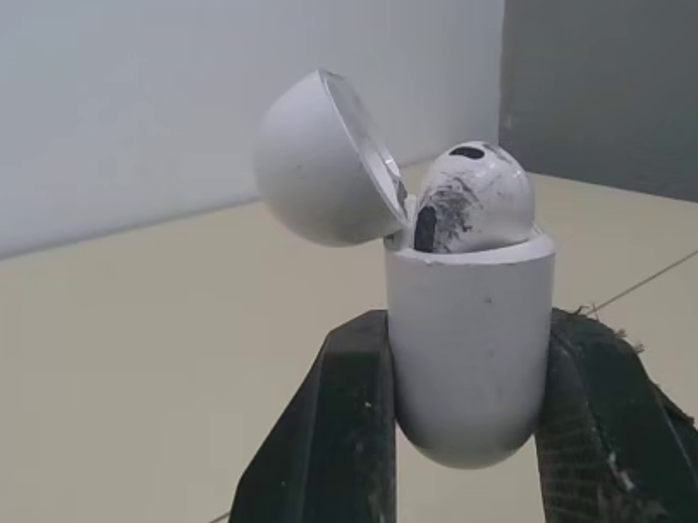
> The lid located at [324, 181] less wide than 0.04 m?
yes
